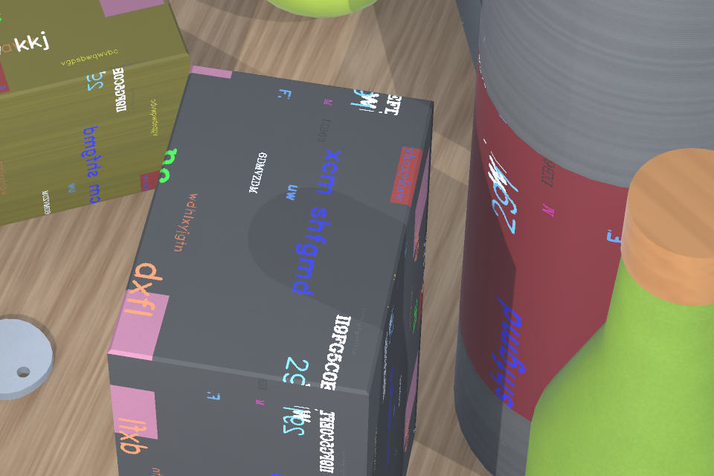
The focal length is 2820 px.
Q1. Which one is deeper in the image, the spot at column 676, row 97 or the spot at column 33, row 163?
A1. The spot at column 33, row 163 is the farther one.

Q2. the camera and the box at column 277, row 285 less than 100 centimetres apart?
A2. Yes

Q3. What's the distance from my viewpoint to the spot at column 493, row 148?
A3. 73.0 centimetres.

Q4. Report the depth value at the spot at column 1, row 7.
A4. Close to 86.2 centimetres.

Q5. Guess how far the spot at column 10, row 396 is from the lens.
A5. Somewhere near 84.6 centimetres.

Q6. Give me the range from the camera to the spot at column 263, row 26.
A6. About 94.1 centimetres.

Q7. How far is the spot at column 418, row 401 from where the picture was taken?
A7. 85.0 centimetres, roughly.

